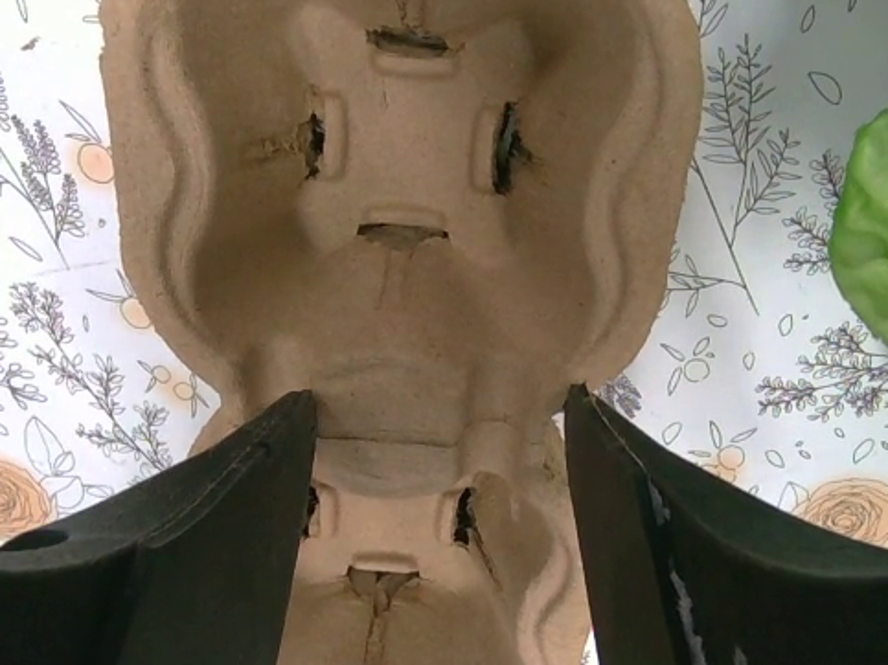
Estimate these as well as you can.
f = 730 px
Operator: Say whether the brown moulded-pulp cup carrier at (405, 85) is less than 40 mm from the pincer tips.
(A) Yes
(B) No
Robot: B
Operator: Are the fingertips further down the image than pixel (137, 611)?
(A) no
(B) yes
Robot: A
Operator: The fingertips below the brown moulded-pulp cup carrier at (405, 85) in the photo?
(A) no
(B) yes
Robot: B
